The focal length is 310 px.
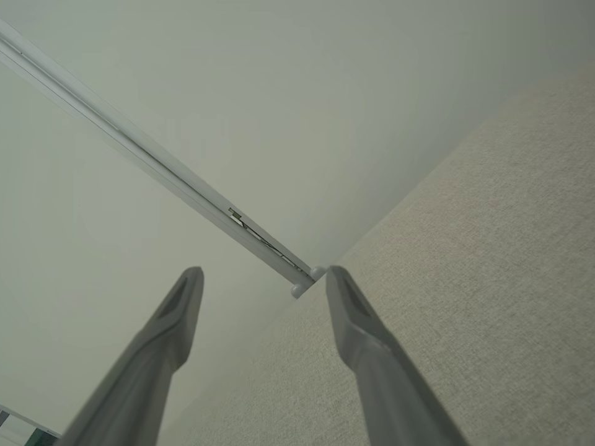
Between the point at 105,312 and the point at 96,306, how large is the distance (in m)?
0.028

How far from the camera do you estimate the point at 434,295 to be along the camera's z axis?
26.8 centimetres

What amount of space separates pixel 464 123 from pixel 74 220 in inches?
36.38

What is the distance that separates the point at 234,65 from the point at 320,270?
50.2 centimetres

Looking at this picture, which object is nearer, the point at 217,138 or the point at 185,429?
the point at 185,429

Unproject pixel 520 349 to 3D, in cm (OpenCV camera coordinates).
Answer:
(13.4, 7.6, 19.2)

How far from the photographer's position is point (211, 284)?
78.0 centimetres

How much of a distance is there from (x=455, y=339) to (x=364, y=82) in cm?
57.2

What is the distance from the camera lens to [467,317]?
0.760 feet

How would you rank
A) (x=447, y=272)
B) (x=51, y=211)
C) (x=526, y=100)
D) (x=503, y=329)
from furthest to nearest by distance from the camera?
(x=51, y=211)
(x=526, y=100)
(x=447, y=272)
(x=503, y=329)

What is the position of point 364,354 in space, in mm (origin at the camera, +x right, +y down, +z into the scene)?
(17, 34, 79)

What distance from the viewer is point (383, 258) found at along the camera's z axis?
368 millimetres

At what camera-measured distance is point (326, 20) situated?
0.620 metres

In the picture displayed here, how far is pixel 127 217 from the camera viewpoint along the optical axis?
0.704 m

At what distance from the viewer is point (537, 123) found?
0.334m

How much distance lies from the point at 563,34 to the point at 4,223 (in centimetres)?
131.1

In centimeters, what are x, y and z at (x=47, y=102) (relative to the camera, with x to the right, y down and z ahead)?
(-53.6, -26.2, 60.7)

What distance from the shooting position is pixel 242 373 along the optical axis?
430 millimetres

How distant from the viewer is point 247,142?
67.8 centimetres

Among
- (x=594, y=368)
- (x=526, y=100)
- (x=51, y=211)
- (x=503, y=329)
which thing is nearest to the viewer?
(x=594, y=368)

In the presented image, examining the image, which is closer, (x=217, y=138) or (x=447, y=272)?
(x=447, y=272)

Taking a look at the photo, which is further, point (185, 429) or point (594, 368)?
point (185, 429)

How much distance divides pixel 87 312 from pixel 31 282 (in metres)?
0.163
